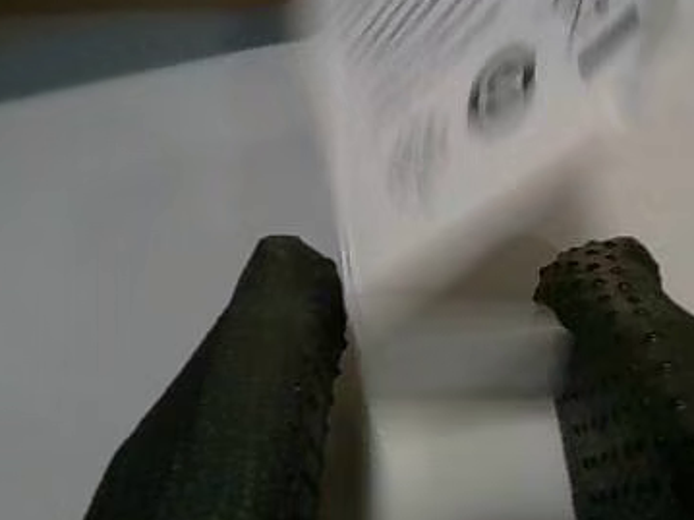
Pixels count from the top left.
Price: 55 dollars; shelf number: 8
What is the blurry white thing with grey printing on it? It looks like a packet or a folded printed sheet, but it is too blurred to be sure.
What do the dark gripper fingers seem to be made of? They seem to be made of a rubbery or plastic material.
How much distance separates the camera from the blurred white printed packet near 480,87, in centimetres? approximately 8.8 centimetres
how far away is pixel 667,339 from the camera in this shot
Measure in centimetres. approximately 7.3 centimetres
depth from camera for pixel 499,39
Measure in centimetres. approximately 8.9 centimetres
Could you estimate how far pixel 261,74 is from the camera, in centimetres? approximately 14.7 centimetres
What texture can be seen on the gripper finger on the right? It is covered in small raised bumps.
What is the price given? The price given is 55 dollars.
